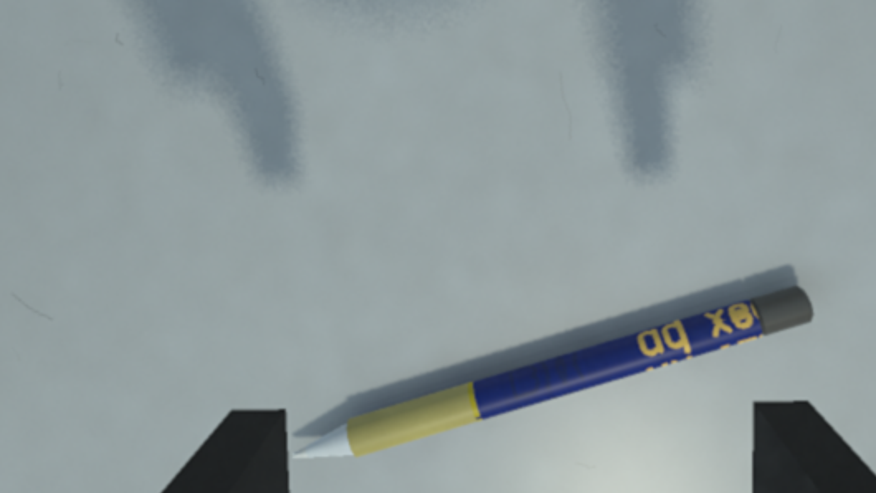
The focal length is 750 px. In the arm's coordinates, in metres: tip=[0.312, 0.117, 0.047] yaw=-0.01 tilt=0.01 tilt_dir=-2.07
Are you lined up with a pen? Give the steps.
Pen: pixel (566, 374)
Spot straight below the gripper: (518, 325)
Gap right in the image ~ 0.011 m
Gap up in the image ~ -0.009 m
Image right, in the arm's axes = (cos(yaw), sin(yaw)) = (cos(-0.01), sin(-0.01)) = (1.000, -0.010)
Image up, in the arm's axes = (-sin(yaw), cos(yaw)) = (0.010, 1.000)
Move = gap right * image right + gap up * image up = 0.011 * (1.000, -0.010) + (-0.009) * (0.010, 1.000) = (0.011, -0.009) m
New position = tip + move = (0.312, 0.117) + (0.011, -0.009) = (0.323, 0.108) m
Distance to move = sqrt(0.011**2 + (-0.009)**2) = 0.014 m
Lined up (within 0.02 m)? 0.014 < 0.02, so yes
